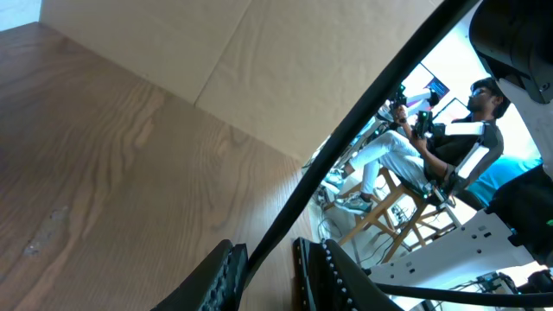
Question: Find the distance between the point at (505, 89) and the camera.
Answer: 0.217 meters

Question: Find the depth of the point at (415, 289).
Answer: 0.352 meters

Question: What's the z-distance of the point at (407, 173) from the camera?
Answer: 2.003 meters

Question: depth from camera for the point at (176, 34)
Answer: 0.717 meters

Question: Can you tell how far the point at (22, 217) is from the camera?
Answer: 0.370 meters

